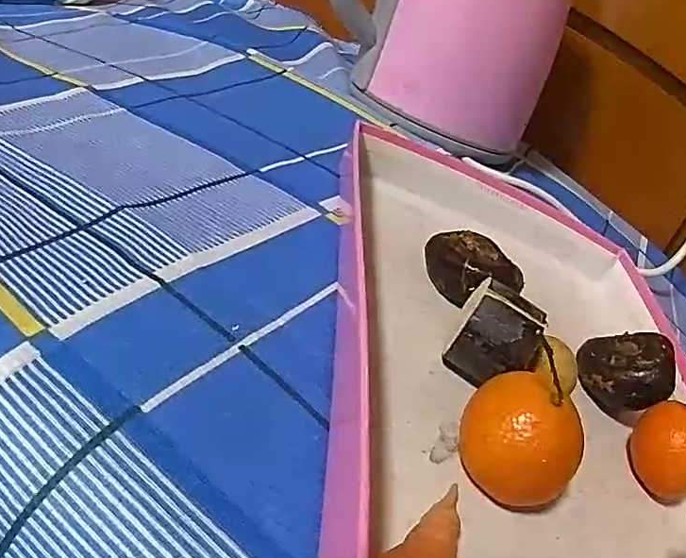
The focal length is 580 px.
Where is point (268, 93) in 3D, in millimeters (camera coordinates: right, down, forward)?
(-46, -135, 402)

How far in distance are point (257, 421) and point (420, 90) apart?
1.067ft

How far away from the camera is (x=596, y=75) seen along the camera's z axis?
526 millimetres

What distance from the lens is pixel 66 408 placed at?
138mm

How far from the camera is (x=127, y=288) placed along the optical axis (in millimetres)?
183

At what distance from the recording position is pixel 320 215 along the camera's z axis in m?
0.275

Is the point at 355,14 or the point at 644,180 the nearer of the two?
the point at 355,14

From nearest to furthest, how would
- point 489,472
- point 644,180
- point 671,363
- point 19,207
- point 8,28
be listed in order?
point 489,472
point 19,207
point 671,363
point 8,28
point 644,180

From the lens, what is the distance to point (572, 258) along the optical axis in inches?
13.62

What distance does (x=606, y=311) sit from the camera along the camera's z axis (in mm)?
332

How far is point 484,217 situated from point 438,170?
39mm

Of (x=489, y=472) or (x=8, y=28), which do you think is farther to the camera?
(x=8, y=28)

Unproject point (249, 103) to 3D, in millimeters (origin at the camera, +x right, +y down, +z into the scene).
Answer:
(-56, -119, 375)

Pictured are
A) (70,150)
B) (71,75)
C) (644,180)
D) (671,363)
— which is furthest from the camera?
(644,180)

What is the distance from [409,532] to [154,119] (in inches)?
10.46

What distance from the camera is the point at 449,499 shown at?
15.8cm

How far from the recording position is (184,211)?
23.6 cm

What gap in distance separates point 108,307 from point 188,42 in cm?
36.0

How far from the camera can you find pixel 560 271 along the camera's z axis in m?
0.343

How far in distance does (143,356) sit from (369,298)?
0.322 ft

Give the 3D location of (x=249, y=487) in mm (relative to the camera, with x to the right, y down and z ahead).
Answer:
(-23, 54, 141)

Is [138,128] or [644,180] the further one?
[644,180]

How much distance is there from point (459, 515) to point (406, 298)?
101mm
